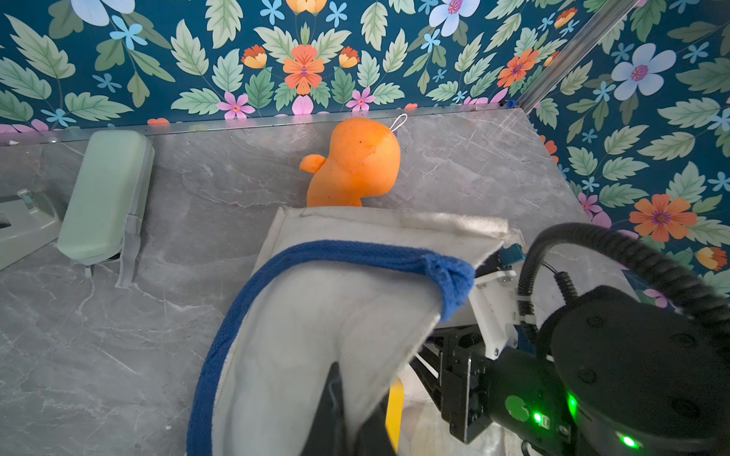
From the camera's point of view, which is nearer: the spot at (491, 95) or the spot at (256, 70)? The spot at (256, 70).
Can you tell me whether the pale green case at (107, 197) or the spot at (157, 169) is closer to the camera? The pale green case at (107, 197).
I need to know if the spot at (254, 208) is closer than 0.84 metres to the camera. Reply YES or NO. YES.
I need to know if the spot at (191, 319) is closer than 0.57 metres to the camera. Reply YES or NO. YES.
camera to the spot at (151, 243) distance pls 0.355 metres.
What's the length of the vector from the spot at (468, 381) to the pale green case at (107, 197)? 0.447 metres.
I need to know if the spot at (468, 381) is closer than 0.13 metres to the camera. Reply YES or NO. NO.
